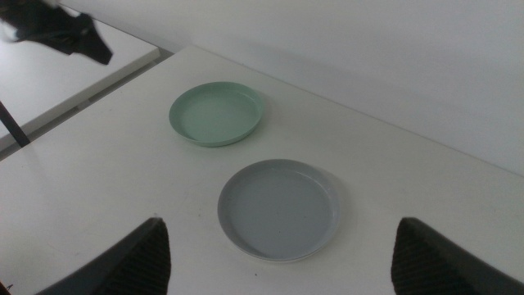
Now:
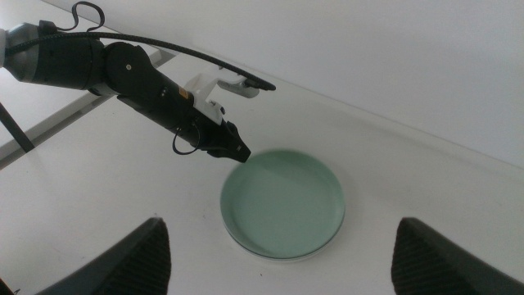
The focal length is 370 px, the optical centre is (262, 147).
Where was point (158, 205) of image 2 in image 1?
[154, 203]
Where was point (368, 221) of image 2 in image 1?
[363, 224]
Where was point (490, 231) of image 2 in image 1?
[484, 236]
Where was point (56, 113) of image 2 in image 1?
[54, 108]
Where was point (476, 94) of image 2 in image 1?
[473, 100]
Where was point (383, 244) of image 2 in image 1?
[378, 247]
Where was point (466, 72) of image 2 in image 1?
[464, 78]
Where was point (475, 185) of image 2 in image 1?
[470, 190]
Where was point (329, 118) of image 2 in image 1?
[327, 120]
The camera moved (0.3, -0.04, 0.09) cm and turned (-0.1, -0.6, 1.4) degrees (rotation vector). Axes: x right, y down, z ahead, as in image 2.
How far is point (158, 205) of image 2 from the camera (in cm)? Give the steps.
In image 1: (154, 203)
Lens distortion: small
With the camera's turn undone = (154, 203) rotated by (0.1, 0.6, -1.4) degrees = (160, 205)
Shift in x = 160 − 158 = 2 px, too small to triangulate
Estimated depth ≈ 59.7 cm
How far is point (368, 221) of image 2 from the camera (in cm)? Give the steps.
In image 1: (363, 224)
Lens distortion: small
With the camera's turn undone = (363, 224) rotated by (0.1, 0.6, -1.4) degrees = (369, 221)
Shift in x = 369 − 368 = 1 px, too small to triangulate
Estimated depth ≈ 55.6 cm
